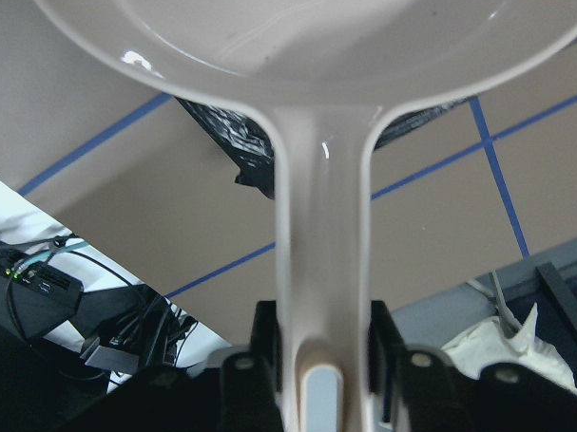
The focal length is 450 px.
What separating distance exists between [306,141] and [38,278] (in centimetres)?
65.4

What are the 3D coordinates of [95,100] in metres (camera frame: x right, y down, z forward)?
(-0.186, -0.112, 0.429)

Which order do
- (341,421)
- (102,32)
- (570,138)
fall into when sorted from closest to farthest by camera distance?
1. (341,421)
2. (102,32)
3. (570,138)

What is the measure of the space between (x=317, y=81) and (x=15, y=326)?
0.702 meters

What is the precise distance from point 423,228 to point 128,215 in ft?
1.224

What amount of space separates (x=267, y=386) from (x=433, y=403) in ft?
0.113

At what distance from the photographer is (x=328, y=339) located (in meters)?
0.145

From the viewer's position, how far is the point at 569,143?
0.513 m

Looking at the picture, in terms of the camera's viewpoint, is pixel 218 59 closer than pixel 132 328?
Yes

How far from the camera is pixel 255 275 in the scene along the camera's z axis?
622 mm

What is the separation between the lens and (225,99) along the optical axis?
5.92 inches

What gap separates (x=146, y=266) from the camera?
1.940ft

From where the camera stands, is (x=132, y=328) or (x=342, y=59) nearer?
(x=342, y=59)

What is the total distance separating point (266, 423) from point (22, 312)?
0.734 meters

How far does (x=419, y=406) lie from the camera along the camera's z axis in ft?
0.278

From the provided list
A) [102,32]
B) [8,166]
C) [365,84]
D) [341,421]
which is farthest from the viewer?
[8,166]

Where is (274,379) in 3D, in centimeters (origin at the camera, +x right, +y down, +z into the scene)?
(-0.4, 4.6, 12.5)

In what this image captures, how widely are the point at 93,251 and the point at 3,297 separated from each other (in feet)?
0.489

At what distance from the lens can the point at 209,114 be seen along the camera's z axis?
335 millimetres

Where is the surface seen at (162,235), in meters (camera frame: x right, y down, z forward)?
(-0.158, 0.025, 0.557)

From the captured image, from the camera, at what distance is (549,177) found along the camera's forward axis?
1.789ft

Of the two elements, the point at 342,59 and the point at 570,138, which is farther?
the point at 570,138

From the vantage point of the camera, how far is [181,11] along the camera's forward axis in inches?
7.47
